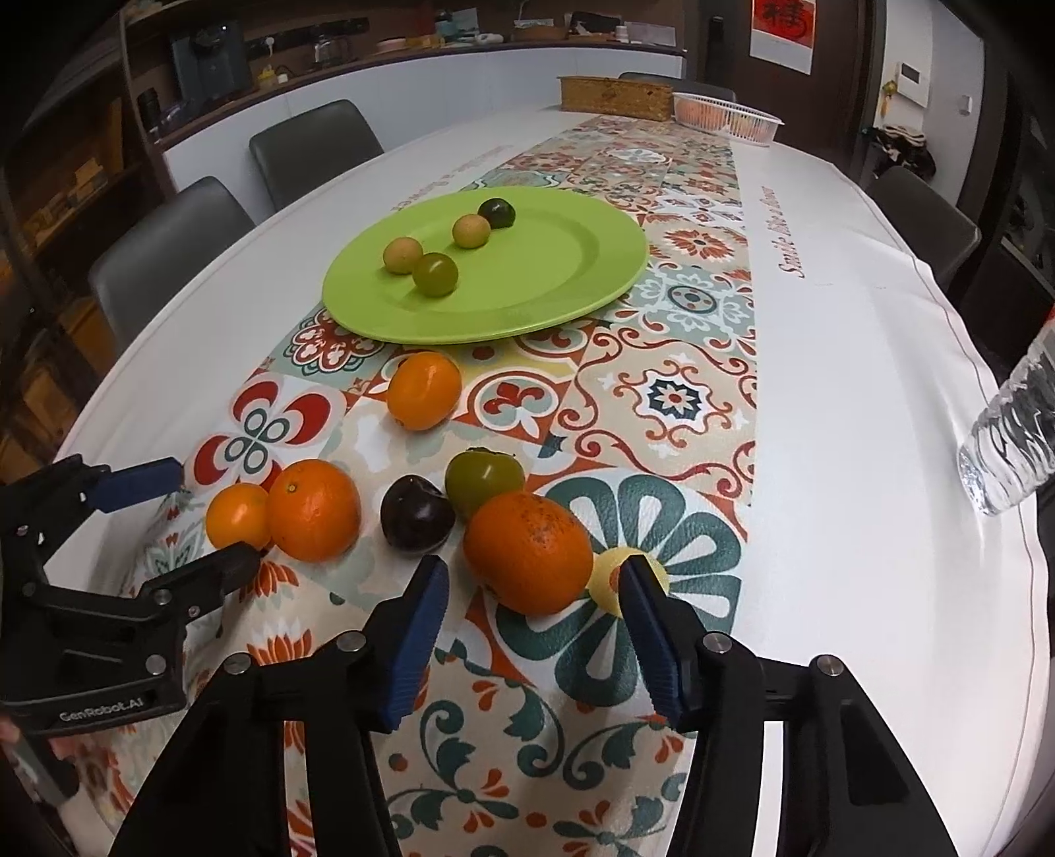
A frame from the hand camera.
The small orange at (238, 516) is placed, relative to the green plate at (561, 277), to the left in this shot.
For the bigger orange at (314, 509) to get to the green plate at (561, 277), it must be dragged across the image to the right.
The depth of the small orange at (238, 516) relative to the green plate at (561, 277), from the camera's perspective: closer.
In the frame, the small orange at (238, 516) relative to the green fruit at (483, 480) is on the left.
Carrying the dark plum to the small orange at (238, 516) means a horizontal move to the left in the frame.
